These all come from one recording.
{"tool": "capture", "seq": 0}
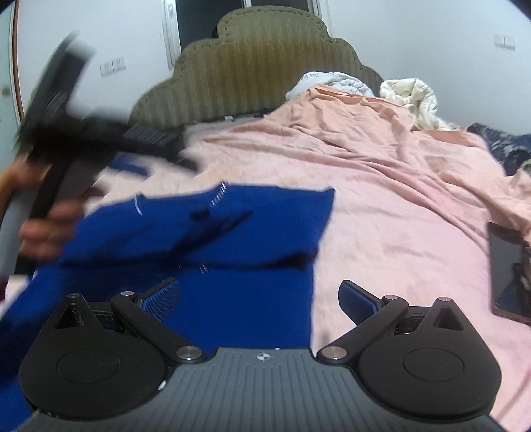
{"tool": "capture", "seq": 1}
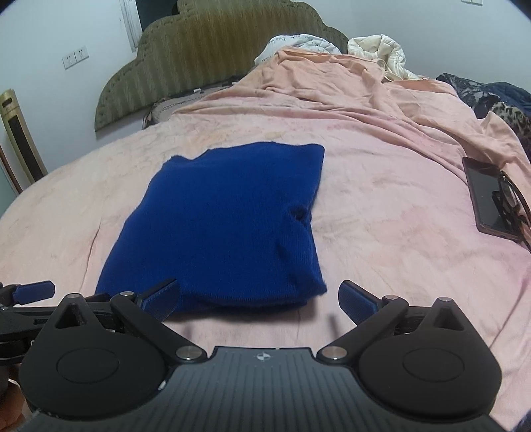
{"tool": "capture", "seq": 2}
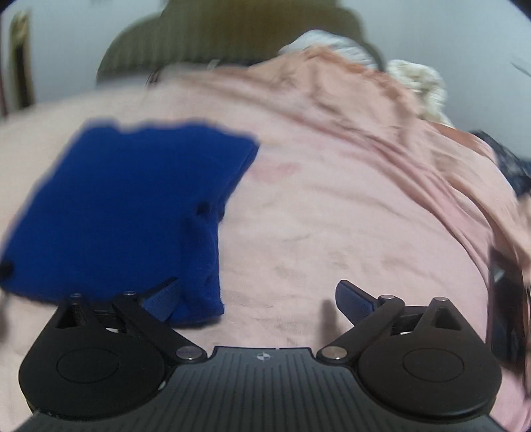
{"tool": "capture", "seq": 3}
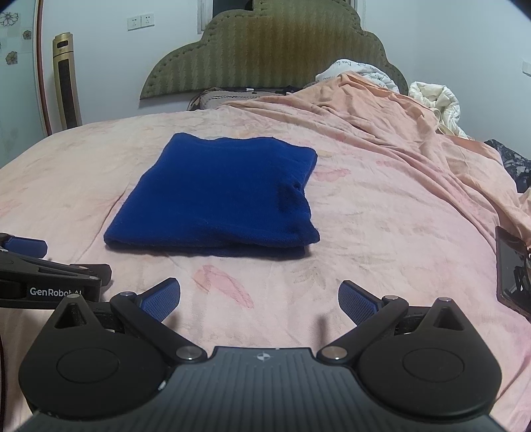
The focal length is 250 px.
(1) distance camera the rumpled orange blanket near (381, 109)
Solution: About 615 mm from the camera.
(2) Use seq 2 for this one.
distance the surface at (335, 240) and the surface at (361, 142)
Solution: The distance is about 205 mm.
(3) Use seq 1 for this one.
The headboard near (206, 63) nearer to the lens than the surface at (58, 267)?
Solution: nope
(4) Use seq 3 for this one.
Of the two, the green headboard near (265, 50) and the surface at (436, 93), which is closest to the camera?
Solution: Pretty sure it's the surface at (436, 93).
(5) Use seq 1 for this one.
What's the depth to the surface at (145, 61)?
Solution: 1145 mm from the camera.
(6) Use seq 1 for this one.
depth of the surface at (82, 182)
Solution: It's 485 mm away.
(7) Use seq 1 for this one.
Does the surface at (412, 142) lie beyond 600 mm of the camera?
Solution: nope
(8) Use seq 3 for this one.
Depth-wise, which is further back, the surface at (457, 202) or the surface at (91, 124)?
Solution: The farther one is the surface at (91, 124).
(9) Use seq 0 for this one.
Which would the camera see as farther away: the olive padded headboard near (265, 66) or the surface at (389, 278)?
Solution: The more distant is the olive padded headboard near (265, 66).
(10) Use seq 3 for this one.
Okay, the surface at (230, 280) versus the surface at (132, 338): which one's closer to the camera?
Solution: Going with the surface at (132, 338).
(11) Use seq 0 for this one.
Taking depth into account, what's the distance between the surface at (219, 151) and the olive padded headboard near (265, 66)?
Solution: That's roughly 1146 mm.
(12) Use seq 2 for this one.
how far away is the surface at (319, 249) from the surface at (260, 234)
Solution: They're about 50 mm apart.
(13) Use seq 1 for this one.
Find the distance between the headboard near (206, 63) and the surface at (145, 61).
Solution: About 395 mm apart.
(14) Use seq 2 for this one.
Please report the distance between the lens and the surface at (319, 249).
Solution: It's about 196 mm away.
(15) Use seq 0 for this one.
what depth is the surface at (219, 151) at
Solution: 649 mm.
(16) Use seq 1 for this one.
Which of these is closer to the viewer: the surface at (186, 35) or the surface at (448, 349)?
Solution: Pretty sure it's the surface at (448, 349).
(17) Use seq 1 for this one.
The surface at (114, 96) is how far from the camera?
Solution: 1168 mm, roughly.
